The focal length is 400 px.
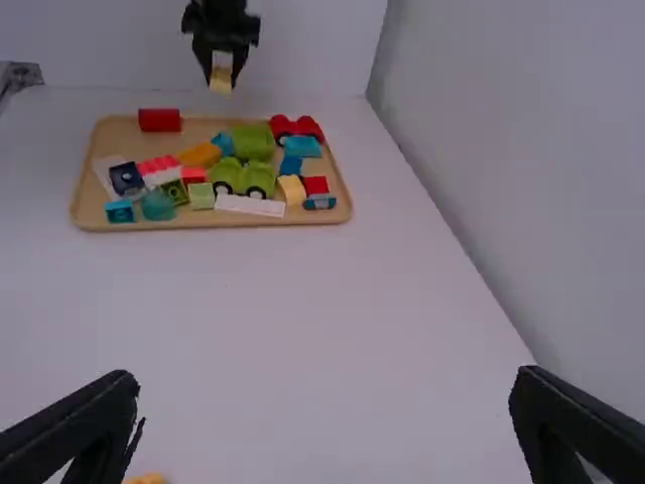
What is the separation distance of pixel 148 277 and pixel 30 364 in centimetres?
13.7

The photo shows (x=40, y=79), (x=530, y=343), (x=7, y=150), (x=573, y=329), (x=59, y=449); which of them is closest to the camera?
(x=59, y=449)

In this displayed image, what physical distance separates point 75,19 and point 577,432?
0.837m

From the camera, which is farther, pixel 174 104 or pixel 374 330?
pixel 174 104

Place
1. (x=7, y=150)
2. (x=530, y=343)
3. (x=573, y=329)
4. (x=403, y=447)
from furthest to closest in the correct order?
(x=7, y=150) → (x=530, y=343) → (x=573, y=329) → (x=403, y=447)

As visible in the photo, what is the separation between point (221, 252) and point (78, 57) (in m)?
0.486

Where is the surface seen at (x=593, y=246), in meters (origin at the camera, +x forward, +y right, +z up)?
(0.418, 0.288, 0.000)

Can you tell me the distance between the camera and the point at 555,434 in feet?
0.258

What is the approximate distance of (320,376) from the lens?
40.9 centimetres

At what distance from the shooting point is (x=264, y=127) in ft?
2.118

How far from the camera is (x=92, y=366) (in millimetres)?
375

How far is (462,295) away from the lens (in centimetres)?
52.2

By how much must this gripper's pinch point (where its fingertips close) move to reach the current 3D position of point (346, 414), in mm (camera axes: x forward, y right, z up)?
(291, 21, -130)

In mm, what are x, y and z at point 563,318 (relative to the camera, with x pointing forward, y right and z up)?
(457, 280, -83)

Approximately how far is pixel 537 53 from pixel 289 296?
41.6 centimetres

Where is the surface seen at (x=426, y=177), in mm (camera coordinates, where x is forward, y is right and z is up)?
(709, 185, 123)

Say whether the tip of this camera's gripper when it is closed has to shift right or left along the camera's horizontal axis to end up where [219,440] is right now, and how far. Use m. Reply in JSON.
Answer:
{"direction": "left", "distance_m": 0.094}

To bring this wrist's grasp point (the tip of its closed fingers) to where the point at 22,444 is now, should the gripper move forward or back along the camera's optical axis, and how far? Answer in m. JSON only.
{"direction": "back", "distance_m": 0.034}

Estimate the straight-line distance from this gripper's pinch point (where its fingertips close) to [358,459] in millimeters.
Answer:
310

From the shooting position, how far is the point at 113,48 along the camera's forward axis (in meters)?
0.686

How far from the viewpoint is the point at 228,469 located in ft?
1.100

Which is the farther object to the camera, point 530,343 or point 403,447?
point 530,343

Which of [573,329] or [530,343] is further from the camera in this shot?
[530,343]

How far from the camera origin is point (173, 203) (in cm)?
52.8

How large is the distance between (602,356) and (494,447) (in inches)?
6.01

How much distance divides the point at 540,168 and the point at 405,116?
346 millimetres

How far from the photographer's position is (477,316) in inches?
19.79
